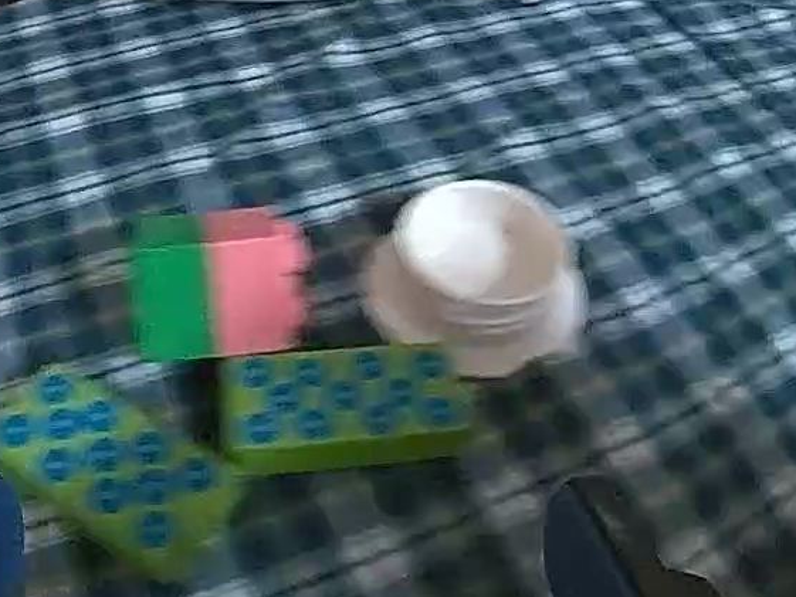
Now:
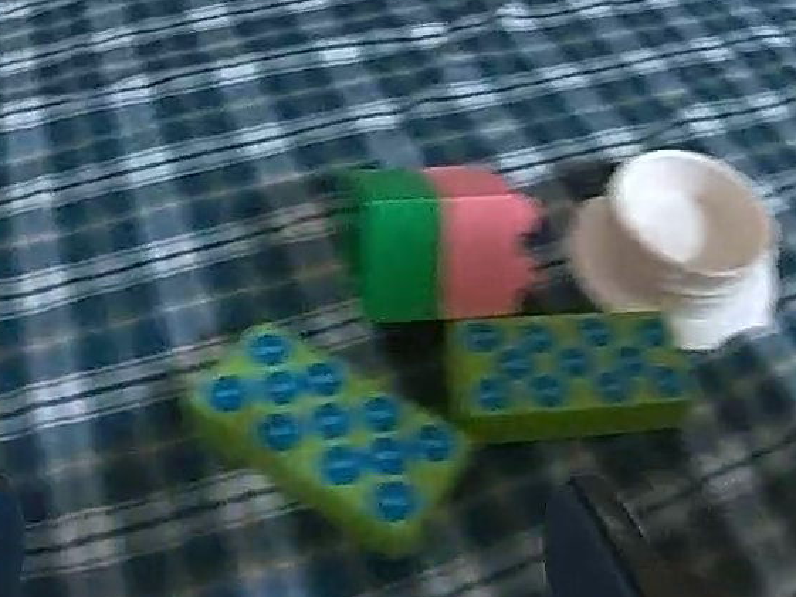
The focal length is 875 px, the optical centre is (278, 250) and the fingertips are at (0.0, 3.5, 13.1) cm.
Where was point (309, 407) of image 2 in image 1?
[85, 442]
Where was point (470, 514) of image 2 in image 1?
[243, 540]
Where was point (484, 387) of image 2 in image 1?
[254, 421]
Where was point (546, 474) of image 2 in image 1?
[319, 503]
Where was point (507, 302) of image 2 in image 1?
[283, 339]
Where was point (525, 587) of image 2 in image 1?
out of view
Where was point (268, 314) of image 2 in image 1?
[68, 354]
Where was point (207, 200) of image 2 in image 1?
[25, 248]
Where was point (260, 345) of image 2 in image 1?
[48, 385]
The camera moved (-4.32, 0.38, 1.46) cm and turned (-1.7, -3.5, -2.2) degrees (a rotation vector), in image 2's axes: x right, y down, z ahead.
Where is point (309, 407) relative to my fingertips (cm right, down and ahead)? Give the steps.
In image 1: (85, 442)
Lens distortion: small
Corrected for the turn = (85, 442) rotated by (1.7, 3.5, 2.2) degrees = (135, 407)
Disparity in x = 135 - 309 = -174 px
Pixels from centre = 135 - 278 = -143 px
Depth = (focal length × move right - pixels from centre × move ahead) / disparity = (875 × (-4.32) - (-143) × 1.46) / (-174) = (-3780 - (-208.78)) / (-174) = -3571.22 / (-174) = 20.5 cm
Right of the camera = (x - centre x) × depth / focal length = (309 - 278) × 20.5 / 875 = 0.7 cm
Down from the camera = (y - centre y) × depth / focal length = (407 - 250) × 20.5 / 875 = 3.7 cm
Offset = (right, down, depth) - fingertips = (0.7, 3.7, 20.5) - (0.0, 3.5, 13.1) = (0.7, 0.2, 7.4) cm
Would closing now pinch that exact spot? no
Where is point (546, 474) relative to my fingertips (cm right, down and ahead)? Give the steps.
In image 1: (319, 503)
Lens distortion: too large to triangulate
Depth by eye ≈ 19.8 cm
Right of the camera ≈ 6.4 cm
Down from the camera ≈ 5.4 cm
Offset = (right, down, depth) - fingertips = (6.4, 5.4, 19.8) - (0.0, 3.5, 13.1) = (6.4, 1.9, 6.7) cm
Would closing now pinch that exact spot? no
